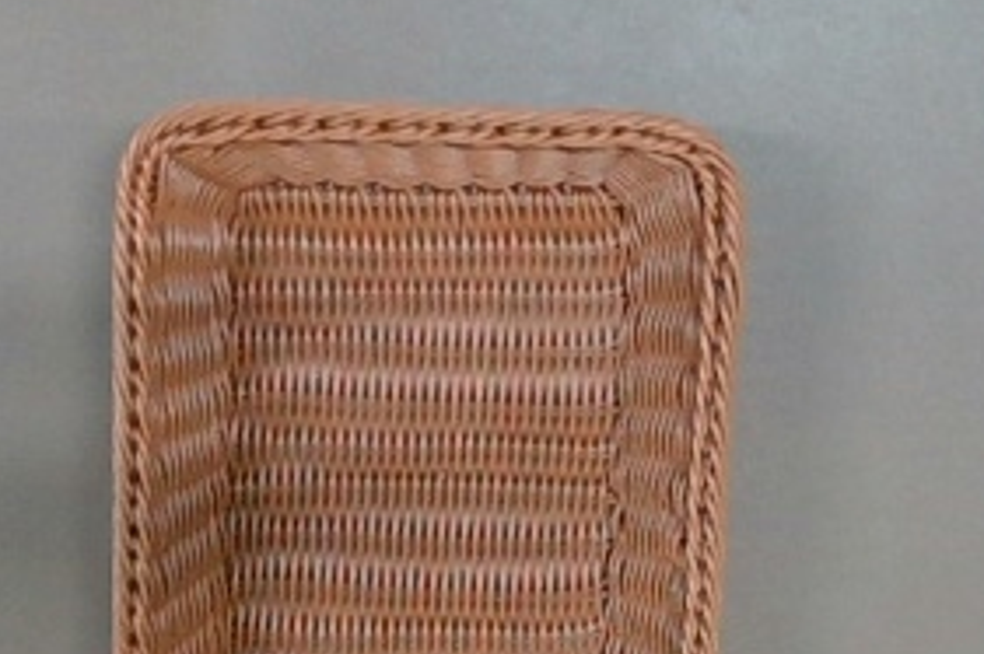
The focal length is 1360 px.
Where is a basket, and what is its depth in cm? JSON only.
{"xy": [425, 340], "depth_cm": 58.7}
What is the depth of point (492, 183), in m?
0.577
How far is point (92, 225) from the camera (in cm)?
58.4
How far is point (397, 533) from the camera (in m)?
0.598
